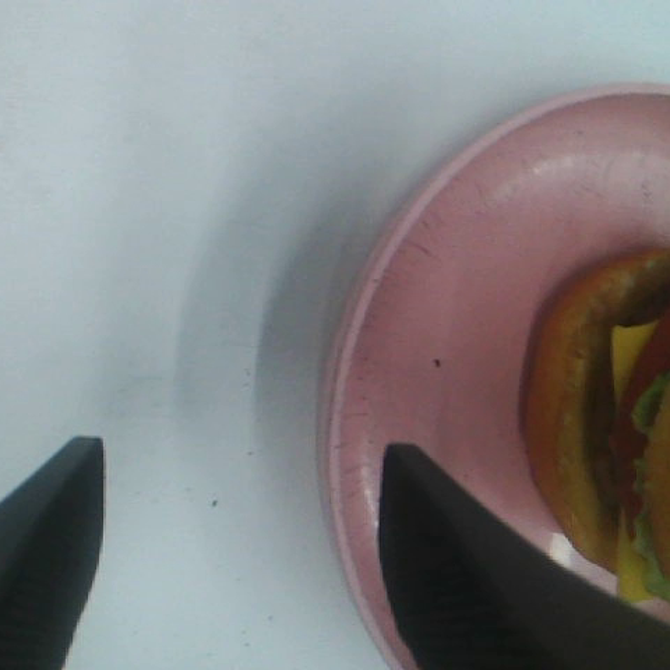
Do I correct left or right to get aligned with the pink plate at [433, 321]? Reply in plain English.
right
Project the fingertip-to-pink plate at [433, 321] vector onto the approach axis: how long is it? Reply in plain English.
8.4 centimeters in the pointing direction.
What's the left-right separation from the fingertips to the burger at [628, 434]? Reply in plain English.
Close to 9.6 centimeters to the right.
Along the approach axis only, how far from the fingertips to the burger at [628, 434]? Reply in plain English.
Still 5.1 centimeters.
